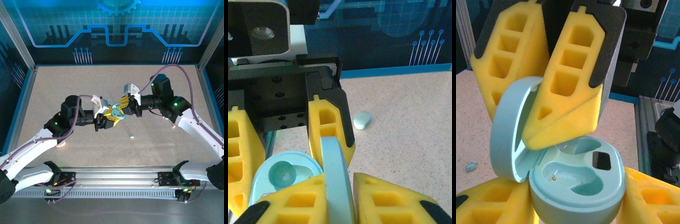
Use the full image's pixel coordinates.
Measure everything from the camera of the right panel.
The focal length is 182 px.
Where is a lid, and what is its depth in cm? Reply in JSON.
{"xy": [507, 133], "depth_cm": 5.6}
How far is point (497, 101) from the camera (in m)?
0.08
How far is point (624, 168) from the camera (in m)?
0.08
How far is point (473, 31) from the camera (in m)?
0.72
